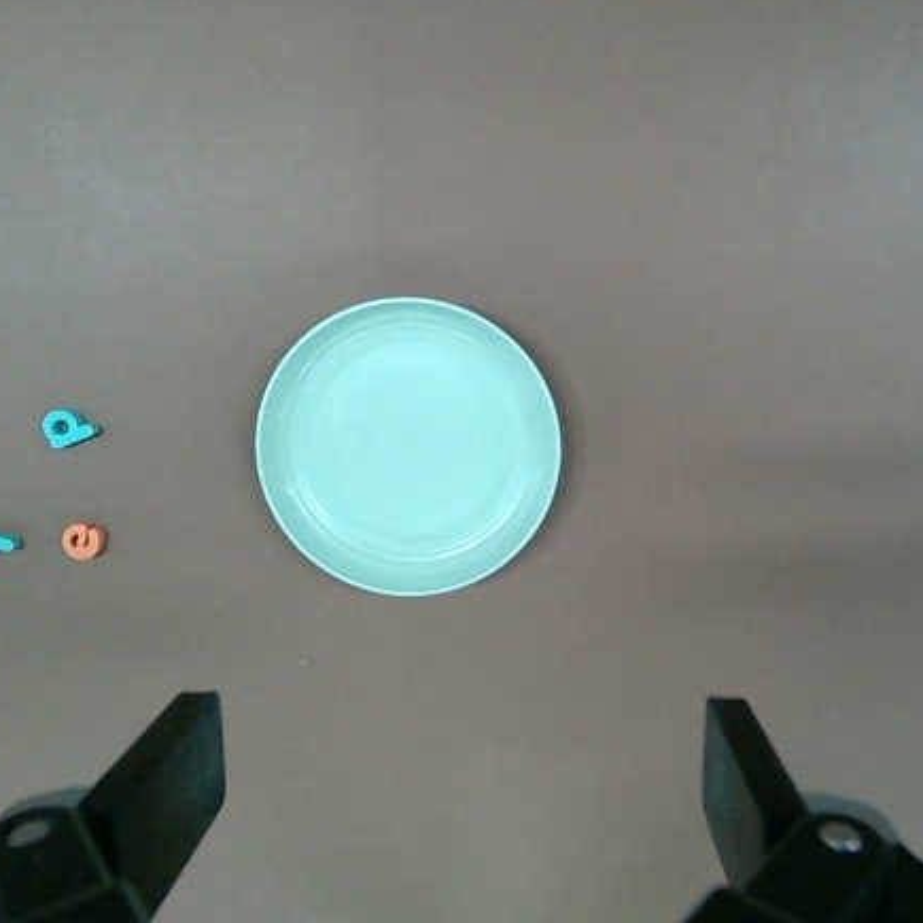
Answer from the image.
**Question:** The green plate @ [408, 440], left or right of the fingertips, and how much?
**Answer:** 6.4 cm to the left

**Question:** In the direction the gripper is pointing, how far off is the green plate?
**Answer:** Roughly 39.6 cm

